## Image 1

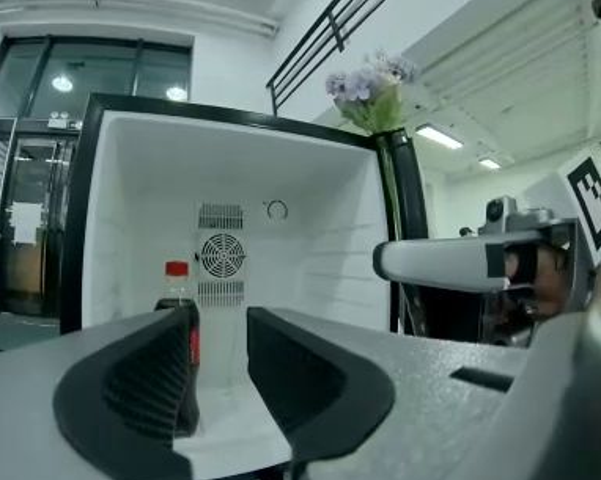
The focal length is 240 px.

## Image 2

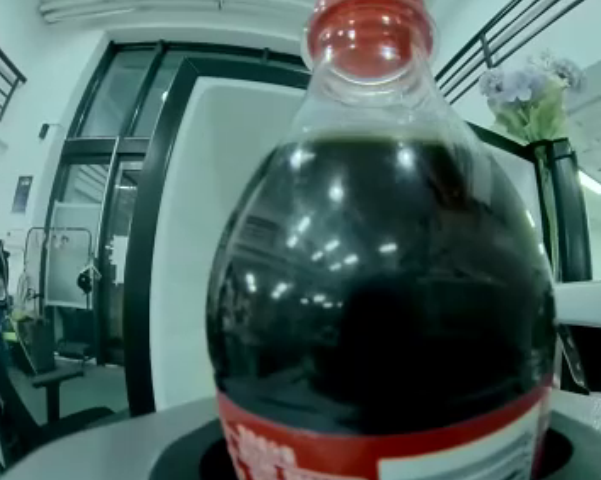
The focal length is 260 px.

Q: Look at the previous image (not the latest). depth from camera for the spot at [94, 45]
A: 194 cm
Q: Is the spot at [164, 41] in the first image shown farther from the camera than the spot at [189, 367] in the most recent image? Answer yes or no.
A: Yes
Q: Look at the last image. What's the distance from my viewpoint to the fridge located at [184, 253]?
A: 22 cm
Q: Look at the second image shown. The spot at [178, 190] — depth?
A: 20 cm
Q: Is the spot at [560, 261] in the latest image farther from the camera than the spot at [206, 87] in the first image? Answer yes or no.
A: No
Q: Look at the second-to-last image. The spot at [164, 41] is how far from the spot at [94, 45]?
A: 119 cm
